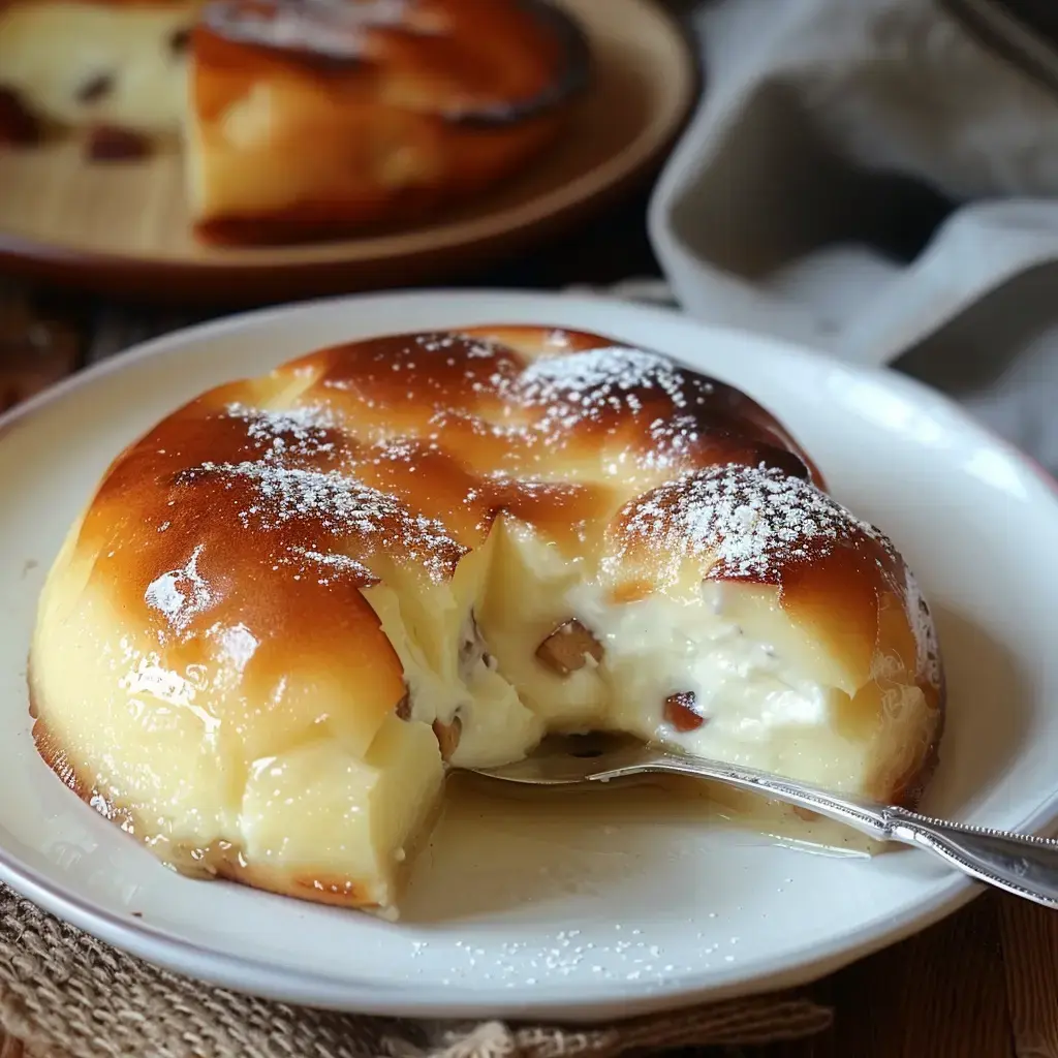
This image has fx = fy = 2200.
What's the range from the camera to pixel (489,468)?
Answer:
Maybe 13.7 inches.
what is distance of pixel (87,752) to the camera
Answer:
It's about 12.6 inches away.
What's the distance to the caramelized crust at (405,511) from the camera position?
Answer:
About 13.0 inches.
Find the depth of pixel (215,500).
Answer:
Pixel (215,500) sits about 12.9 inches away.
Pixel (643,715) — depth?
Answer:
13.1 inches or so.
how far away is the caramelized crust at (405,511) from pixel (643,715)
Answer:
Approximately 1.9 inches.
